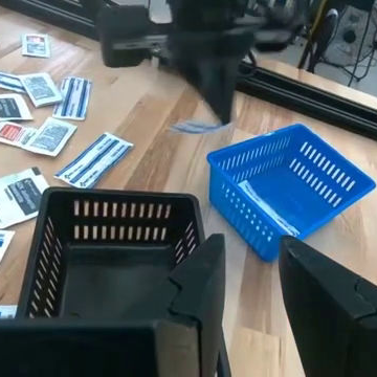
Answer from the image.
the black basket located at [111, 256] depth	284 millimeters.
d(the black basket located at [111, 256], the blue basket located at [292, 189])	220 millimeters.
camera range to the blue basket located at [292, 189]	389 millimeters.
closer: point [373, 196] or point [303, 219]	Point [303, 219].
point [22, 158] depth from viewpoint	341 millimeters.
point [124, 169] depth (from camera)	359 millimeters.
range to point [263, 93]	528 millimeters.
